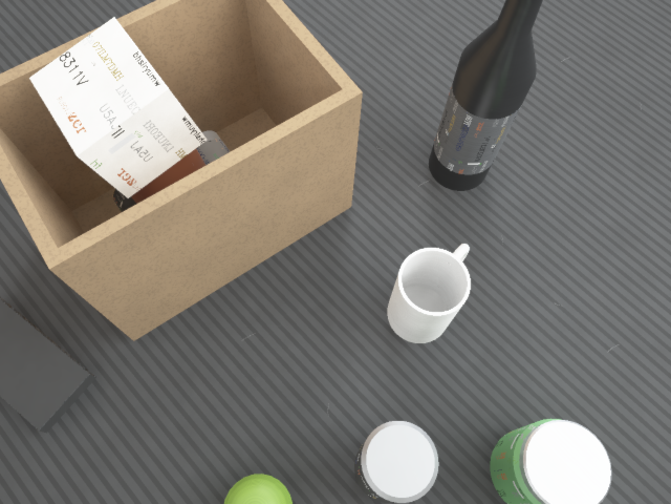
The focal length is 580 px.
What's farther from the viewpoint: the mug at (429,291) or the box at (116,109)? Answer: the mug
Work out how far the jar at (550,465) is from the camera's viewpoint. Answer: 50.9 centimetres
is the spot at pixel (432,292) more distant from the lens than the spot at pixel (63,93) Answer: yes
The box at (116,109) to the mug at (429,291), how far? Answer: 38.7 centimetres
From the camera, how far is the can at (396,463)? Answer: 49.1 centimetres
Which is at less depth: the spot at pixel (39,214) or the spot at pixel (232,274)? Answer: the spot at pixel (39,214)
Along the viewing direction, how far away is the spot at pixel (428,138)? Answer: 76.6 centimetres
